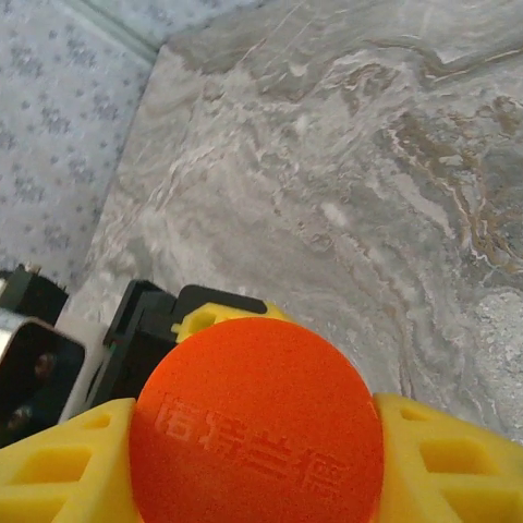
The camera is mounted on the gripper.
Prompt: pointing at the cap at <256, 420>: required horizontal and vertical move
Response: right: 0.1 centimeters, up: 1.1 centimeters

